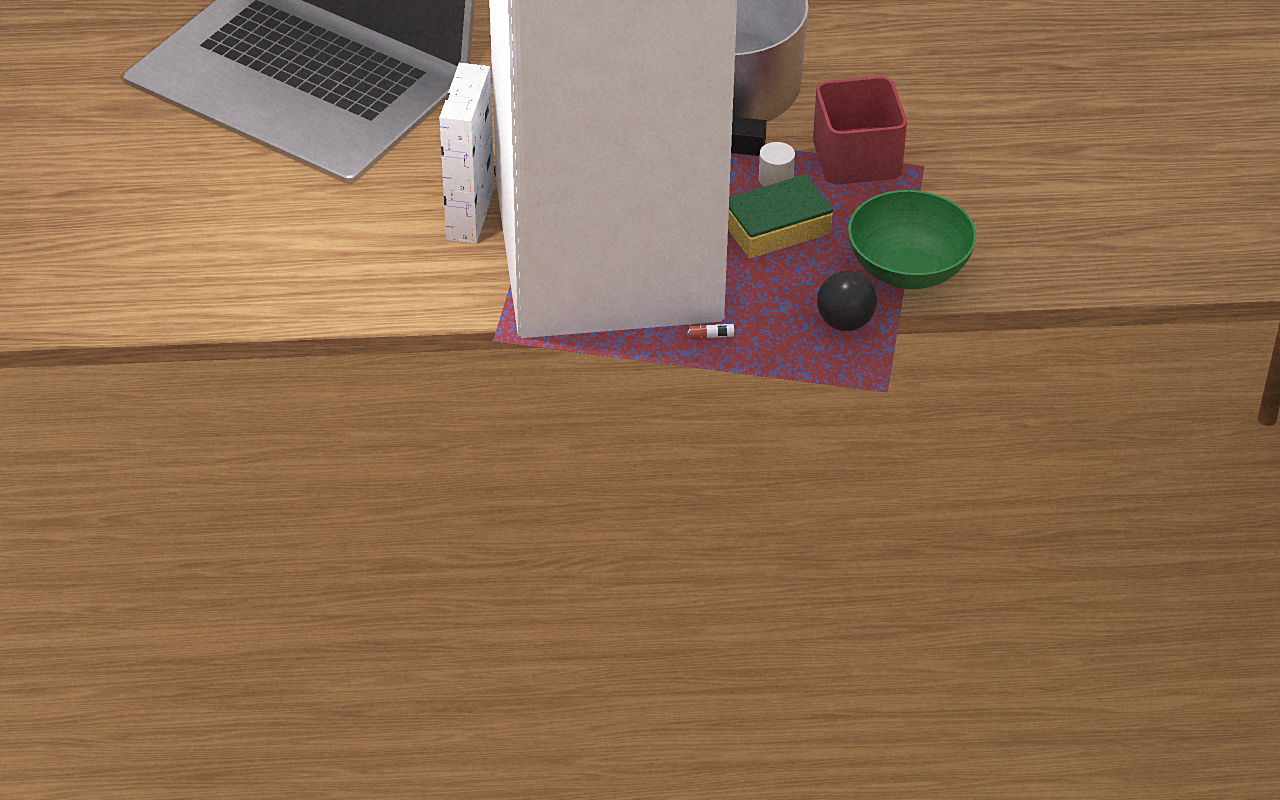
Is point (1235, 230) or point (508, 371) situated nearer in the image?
point (1235, 230)

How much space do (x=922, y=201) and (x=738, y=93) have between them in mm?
273

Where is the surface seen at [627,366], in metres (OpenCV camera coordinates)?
(-0.019, -0.050, 4.246)

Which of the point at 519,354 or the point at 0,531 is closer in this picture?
the point at 0,531

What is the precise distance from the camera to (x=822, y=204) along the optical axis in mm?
3237

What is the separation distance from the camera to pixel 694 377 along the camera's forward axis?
423.0 cm

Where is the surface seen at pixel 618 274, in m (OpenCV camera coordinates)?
(-0.023, -0.137, 3.083)

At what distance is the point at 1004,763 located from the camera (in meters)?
3.721

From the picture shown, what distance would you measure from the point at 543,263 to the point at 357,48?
56.2cm

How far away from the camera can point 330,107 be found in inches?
133.72

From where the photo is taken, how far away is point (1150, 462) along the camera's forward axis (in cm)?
411.3

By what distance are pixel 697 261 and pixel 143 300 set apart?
0.627 metres

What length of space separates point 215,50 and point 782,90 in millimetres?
700

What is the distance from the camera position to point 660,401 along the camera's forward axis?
13.758 ft

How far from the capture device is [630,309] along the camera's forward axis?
3.123m

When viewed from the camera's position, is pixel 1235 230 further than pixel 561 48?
Yes

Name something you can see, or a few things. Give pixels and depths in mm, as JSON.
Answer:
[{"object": "sponge", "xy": [779, 216], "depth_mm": 3222}, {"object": "block", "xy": [748, 135], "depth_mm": 3338}]

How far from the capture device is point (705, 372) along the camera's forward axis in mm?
4238
